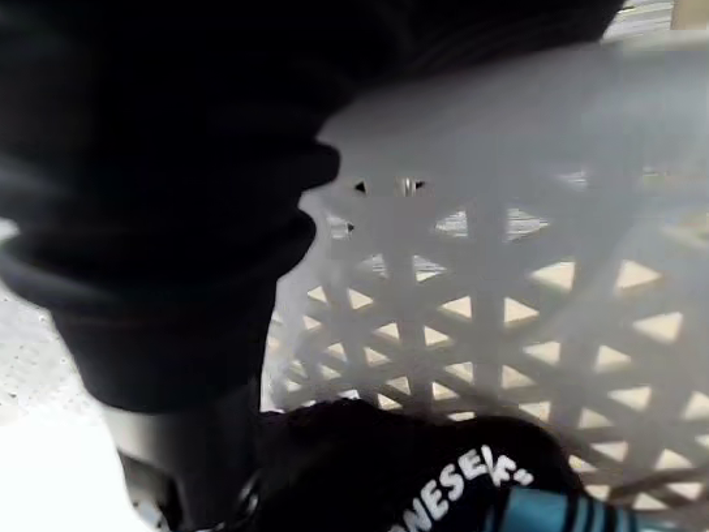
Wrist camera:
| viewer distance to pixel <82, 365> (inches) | 3 |
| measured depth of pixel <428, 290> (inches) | 5 |
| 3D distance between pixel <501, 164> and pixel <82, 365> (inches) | 4 |
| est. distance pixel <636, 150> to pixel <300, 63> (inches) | 3 |
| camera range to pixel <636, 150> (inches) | 3 |
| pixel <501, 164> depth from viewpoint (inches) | 4 |
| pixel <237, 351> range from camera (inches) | 3 |
